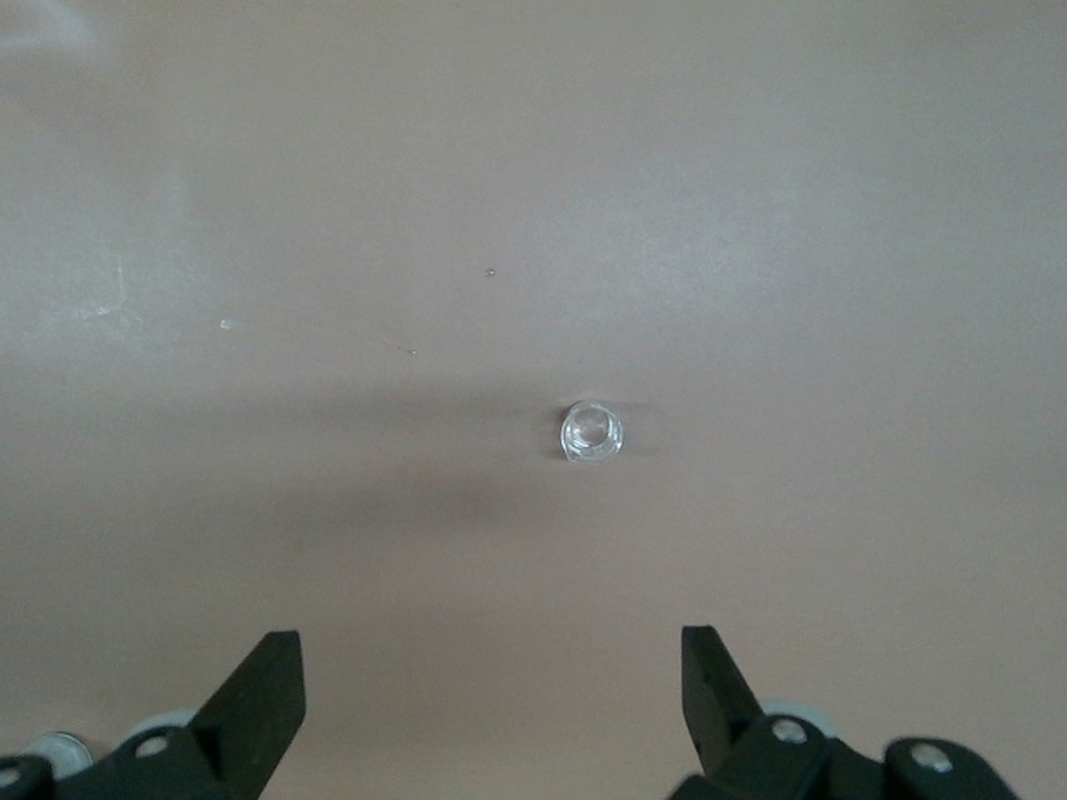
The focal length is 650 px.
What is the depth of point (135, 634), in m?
0.641
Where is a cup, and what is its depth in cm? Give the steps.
Location: (591, 430)
Edge pixels: (561, 430), (622, 430)
Size in pixels = 622 - 561 = 61 px
True size ≈ 5.6 cm
Depth = focal length · true size / size in pixels = 650 · 5.6 / 61 = 59.7 cm
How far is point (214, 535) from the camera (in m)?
0.624
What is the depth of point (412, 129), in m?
0.565
